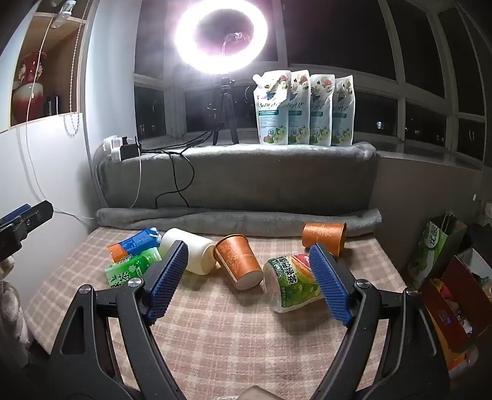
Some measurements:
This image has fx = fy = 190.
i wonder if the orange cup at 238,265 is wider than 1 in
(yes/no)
yes
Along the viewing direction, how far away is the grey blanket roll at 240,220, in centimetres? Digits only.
43.0
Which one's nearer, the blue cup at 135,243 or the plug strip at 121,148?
blue cup
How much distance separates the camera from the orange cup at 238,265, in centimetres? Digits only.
27.7
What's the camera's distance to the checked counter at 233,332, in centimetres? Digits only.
21.0
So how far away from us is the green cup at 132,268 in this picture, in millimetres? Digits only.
258
